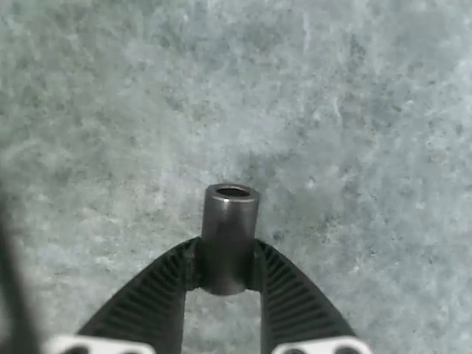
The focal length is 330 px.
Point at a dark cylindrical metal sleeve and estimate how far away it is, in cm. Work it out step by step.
Position in the image: (231, 204)
Edges: (222, 295), (233, 184)
Span in pixels = sqrt((233 - 222)**2 + (295 - 184)**2) = 112 px
True span ~ 3.9 cm
Distance = focal length * true span / span in pixels = 330 * 3.9 / 112 = 11.5 cm
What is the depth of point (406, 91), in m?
0.136
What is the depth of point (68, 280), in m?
0.138
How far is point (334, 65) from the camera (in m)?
0.132
